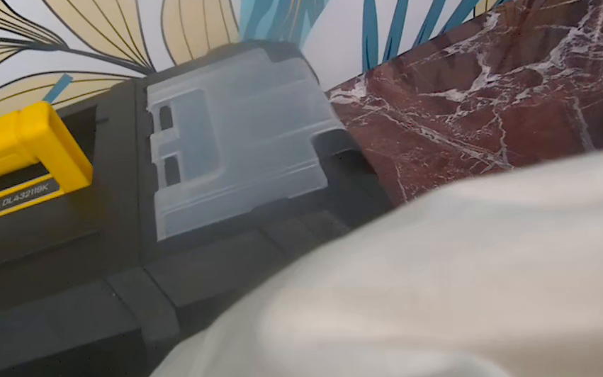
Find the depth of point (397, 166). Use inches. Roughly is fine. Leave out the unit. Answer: 19
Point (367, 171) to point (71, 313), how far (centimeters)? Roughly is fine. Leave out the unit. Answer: 15
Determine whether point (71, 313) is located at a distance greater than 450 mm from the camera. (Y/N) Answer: N
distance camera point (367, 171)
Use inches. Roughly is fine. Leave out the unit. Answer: 9
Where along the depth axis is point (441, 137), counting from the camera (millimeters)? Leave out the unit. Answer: 500
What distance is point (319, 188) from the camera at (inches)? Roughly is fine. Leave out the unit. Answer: 9
